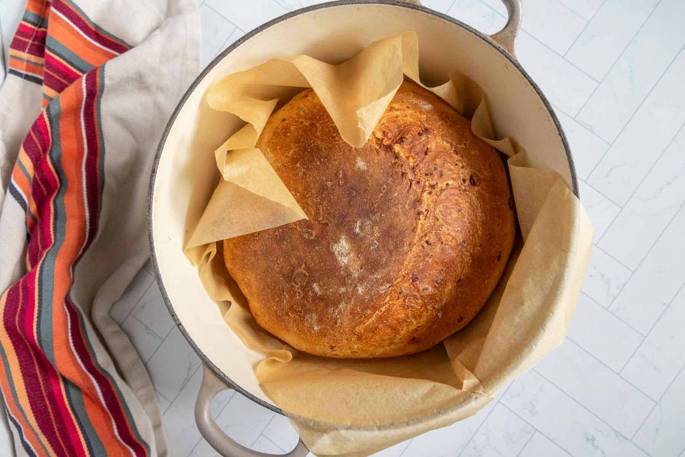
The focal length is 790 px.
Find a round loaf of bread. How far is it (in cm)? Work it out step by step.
Pixel: (377, 230)
Edge pixels: (260, 323), (486, 144)
Span in pixels = sqrt((486 - 260)^2 + (323 - 144)^2) = 288 px
Actual span: about 19.0 cm
Depth = focal length * actual span / span in pixels = 790 * 19.0 / 288 = 52.1 cm
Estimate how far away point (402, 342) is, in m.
0.538
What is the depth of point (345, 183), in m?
0.516
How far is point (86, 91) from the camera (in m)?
0.597
